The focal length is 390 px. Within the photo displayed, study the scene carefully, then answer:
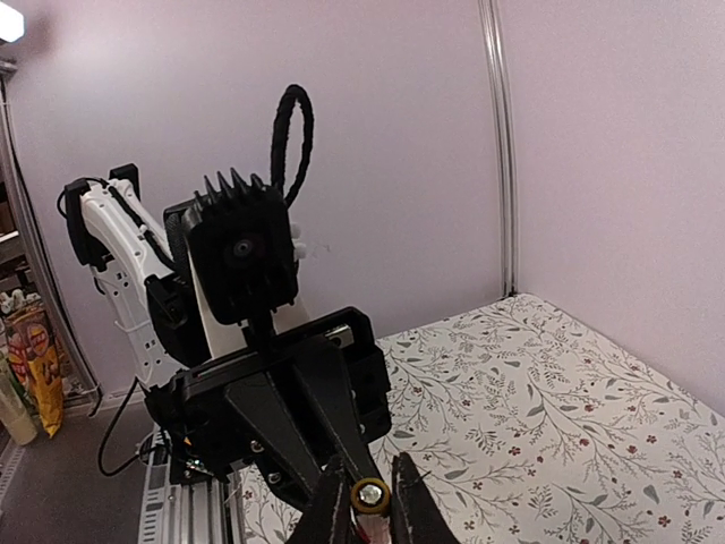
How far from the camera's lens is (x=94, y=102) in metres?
0.544

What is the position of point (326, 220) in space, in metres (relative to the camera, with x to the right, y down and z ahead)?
(-0.074, -0.097, 0.761)

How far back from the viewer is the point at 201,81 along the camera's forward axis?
23.69 inches

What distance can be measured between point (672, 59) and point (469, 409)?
631 mm

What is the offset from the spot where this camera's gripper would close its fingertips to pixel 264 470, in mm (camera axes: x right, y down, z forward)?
(-46, 39, 61)

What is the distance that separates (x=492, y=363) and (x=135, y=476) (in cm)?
65.0

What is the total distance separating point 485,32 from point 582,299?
624 millimetres

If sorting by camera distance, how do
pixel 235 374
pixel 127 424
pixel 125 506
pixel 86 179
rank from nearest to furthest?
pixel 235 374 → pixel 86 179 → pixel 125 506 → pixel 127 424

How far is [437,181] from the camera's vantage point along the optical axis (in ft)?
2.661

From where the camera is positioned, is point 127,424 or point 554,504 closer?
point 554,504

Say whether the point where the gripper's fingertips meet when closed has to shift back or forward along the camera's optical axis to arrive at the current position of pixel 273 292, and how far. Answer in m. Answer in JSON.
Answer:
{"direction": "forward", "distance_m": 0.049}

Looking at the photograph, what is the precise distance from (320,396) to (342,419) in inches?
0.53

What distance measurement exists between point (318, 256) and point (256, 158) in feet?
0.763

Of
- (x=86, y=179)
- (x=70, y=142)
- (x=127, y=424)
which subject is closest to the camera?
(x=86, y=179)

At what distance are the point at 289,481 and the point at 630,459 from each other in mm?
495

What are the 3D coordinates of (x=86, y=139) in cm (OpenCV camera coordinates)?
(-51.2, -23.9, 56.0)

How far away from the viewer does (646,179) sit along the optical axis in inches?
19.92

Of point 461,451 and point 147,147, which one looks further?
point 147,147

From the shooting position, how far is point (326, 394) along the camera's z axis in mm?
141

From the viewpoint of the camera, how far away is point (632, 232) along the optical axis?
22.00 inches

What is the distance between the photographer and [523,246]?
2.866 ft

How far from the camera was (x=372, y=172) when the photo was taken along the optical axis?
760mm

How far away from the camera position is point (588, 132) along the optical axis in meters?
0.598

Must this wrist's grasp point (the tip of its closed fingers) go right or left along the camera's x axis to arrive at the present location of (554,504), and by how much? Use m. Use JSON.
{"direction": "right", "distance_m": 0.232}

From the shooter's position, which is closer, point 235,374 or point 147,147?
point 235,374

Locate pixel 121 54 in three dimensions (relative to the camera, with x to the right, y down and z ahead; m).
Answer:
(-0.441, -0.390, 0.534)

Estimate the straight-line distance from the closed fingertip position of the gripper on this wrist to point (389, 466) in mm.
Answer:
453
